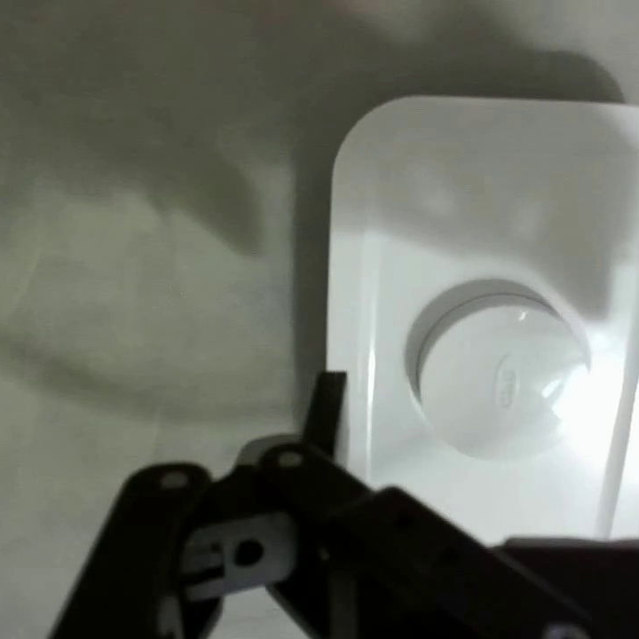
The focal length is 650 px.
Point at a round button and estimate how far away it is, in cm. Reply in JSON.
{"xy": [503, 371], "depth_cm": 22.5}
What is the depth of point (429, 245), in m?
0.215
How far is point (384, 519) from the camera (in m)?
0.091
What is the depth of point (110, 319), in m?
0.225
